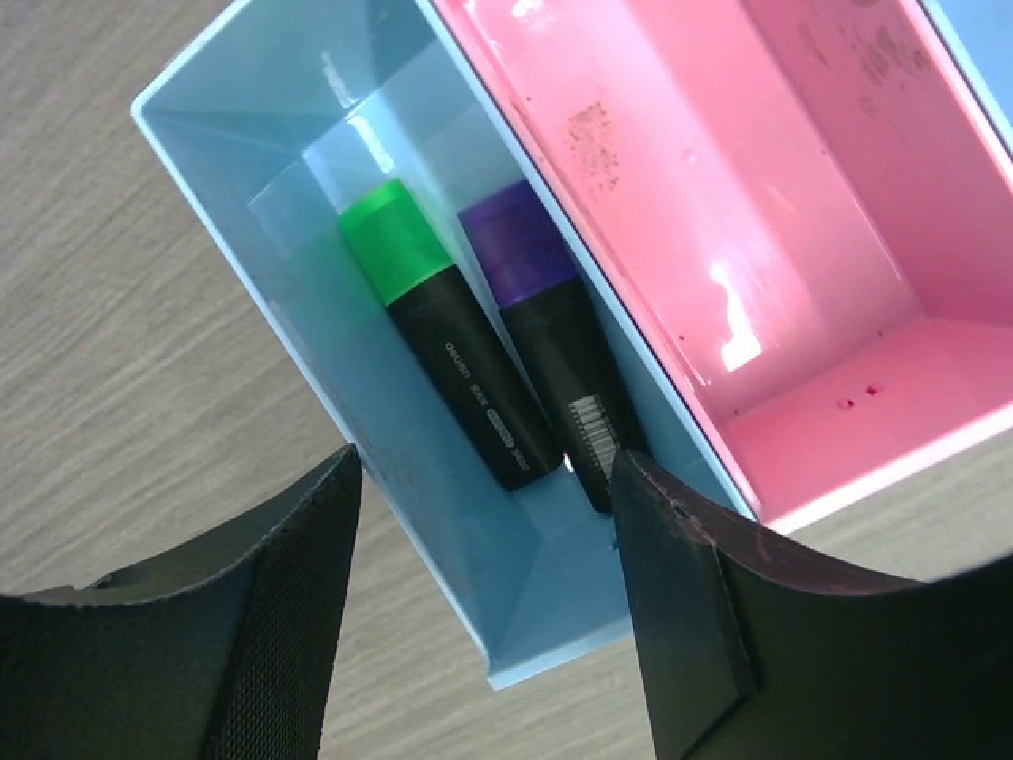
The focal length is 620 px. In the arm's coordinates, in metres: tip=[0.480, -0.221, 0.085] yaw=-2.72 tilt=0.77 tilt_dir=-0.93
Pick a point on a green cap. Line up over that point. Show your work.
Green cap: pixel (399, 252)
Where the gripper would land: (524, 424)
Error right in the picture ≈ -0.039 m
Error up in the picture ≈ 0.053 m
Picture right, in the arm's axes = (cos(yaw), sin(yaw)) = (cos(-2.72), sin(-2.72)) = (-0.912, -0.409)
Picture up, in the arm's axes = (-sin(yaw), cos(yaw)) = (0.409, -0.912)
Move = error right × picture right + error up × picture up = -0.039 × (-0.912, -0.409) + 0.053 × (0.409, -0.912) = (0.057, -0.032) m
Goal = tip + move = (0.480, -0.221) + (0.057, -0.032) = (0.537, -0.253) m
Distance to move = √(0.057² + (-0.032)²) = 0.065 m
Lined up before moving (within 0.02 m)? 0.065 ≥ 0.02, so no
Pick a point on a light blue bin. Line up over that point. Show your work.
Light blue bin: pixel (304, 102)
Where the gripper would land: (524, 424)
Error right in the picture ≈ -0.064 m
Error up in the picture ≈ 0.095 m
Picture right, in the arm's axes = (cos(yaw), sin(yaw)) = (cos(-2.72), sin(-2.72)) = (-0.912, -0.409)
Picture up, in the arm's axes = (-sin(yaw), cos(yaw)) = (0.409, -0.912)
Move = error right × picture right + error up × picture up = -0.064 × (-0.912, -0.409) + 0.095 × (0.409, -0.912) = (0.097, -0.060) m
Goal = tip + move = (0.480, -0.221) + (0.097, -0.060) = (0.577, -0.281) m
Distance to move = √(0.097² + (-0.060)²) = 0.114 m
Lined up before moving (within 0.02 m)? 0.114 ≥ 0.02, so no
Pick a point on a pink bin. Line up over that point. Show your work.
Pink bin: pixel (782, 174)
Where the gripper would land: (524, 424)
Error right in the picture ≈ 0.076 m
Error up in the picture ≈ 0.076 m
Picture right, in the arm's axes = (cos(yaw), sin(yaw)) = (cos(-2.72), sin(-2.72)) = (-0.912, -0.409)
Picture up, in the arm's axes = (-sin(yaw), cos(yaw)) = (0.409, -0.912)
Move = error right × picture right + error up × picture up = 0.076 × (-0.912, -0.409) + 0.076 × (0.409, -0.912) = (-0.038, -0.100) m
Goal = tip + move = (0.480, -0.221) + (-0.038, -0.100) = (0.442, -0.321) m
Distance to move = √((-0.038)² + (-0.100)²) = 0.107 m
Lined up before moving (within 0.02 m)? 0.107 ≥ 0.02, so no
